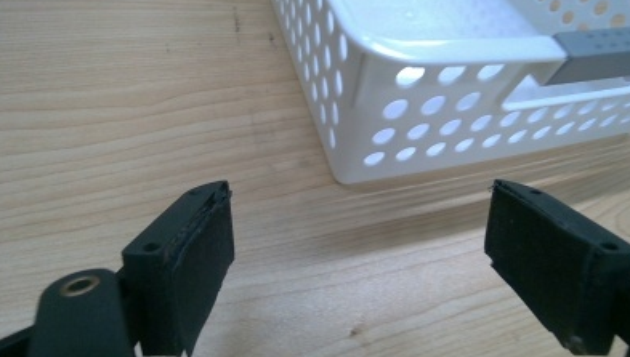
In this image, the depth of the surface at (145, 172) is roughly 0.16 m.
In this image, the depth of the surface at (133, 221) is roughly 0.15 m.
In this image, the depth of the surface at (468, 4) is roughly 0.27 m.
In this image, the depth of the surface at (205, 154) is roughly 0.17 m.
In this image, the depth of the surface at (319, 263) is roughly 0.14 m.
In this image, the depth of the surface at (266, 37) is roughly 0.23 m.
